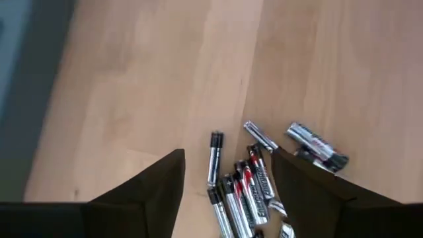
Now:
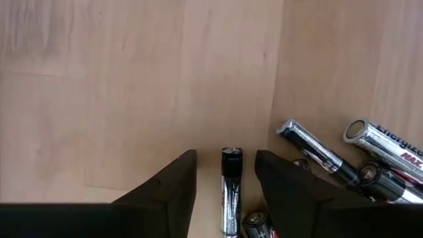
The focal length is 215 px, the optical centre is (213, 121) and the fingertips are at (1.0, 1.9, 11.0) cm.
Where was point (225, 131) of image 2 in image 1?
[215, 122]
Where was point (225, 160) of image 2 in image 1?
[212, 137]
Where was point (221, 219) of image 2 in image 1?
[207, 174]
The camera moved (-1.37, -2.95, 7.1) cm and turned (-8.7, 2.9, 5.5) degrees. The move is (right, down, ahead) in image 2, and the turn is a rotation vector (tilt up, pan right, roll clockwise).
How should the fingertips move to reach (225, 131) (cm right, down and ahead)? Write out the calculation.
Match in image 1: (215, 122)
Lens distortion: small
Corrected for the turn = (215, 122) rotated by (8.7, -2.9, -5.5) degrees = (203, 89)
Shift in y = 89 - 131 = -42 px
Pixels from centre = 89 - 121 = -32 px
Depth = (focal length * move down - pixels from centre * move ahead) / shift = (215 * (-2.95) - (-32) * 7.1) / (-42) = (-634.25 - (-227.2)) / (-42) = -407.05 / (-42) = 9.7 cm
Right of the camera = (x - centre x) * depth / focal length = (225 - 213) * 9.7 / 215 = 0.5 cm
Down from the camera = (y - centre y) * depth / focal length = (131 - 121) * 9.7 / 215 = 0.5 cm
From the fingertips = (right, down, depth) - fingertips = (0.5, 0.5, 9.7) - (1.0, 1.9, 11.0) = (-0.5, -1.4, -1.3) cm
Would the fingertips close on that exact spot? no
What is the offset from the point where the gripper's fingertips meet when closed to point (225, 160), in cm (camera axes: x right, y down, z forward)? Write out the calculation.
Match in image 1: (212, 137)
Lens distortion: small
Corrected for the turn = (212, 137) rotated by (8.7, -2.9, -5.5) degrees = (201, 105)
Shift in y = 105 - 160 = -55 px
Pixels from centre = 105 - 121 = -16 px
Depth = (focal length * move down - pixels from centre * move ahead) / shift = (215 * (-2.95) - (-16) * 7.1) / (-55) = (-634.25 - (-113.6)) / (-55) = -520.65 / (-55) = 9.5 cm
Right of the camera = (x - centre x) * depth / focal length = (225 - 213) * 9.5 / 215 = 0.5 cm
Down from the camera = (y - centre y) * depth / focal length = (160 - 121) * 9.5 / 215 = 1.7 cm
From the fingertips = (right, down, depth) - fingertips = (0.5, 1.7, 9.5) - (1.0, 1.9, 11.0) = (-0.5, -0.2, -1.5) cm
Would the fingertips close on that exact spot? yes
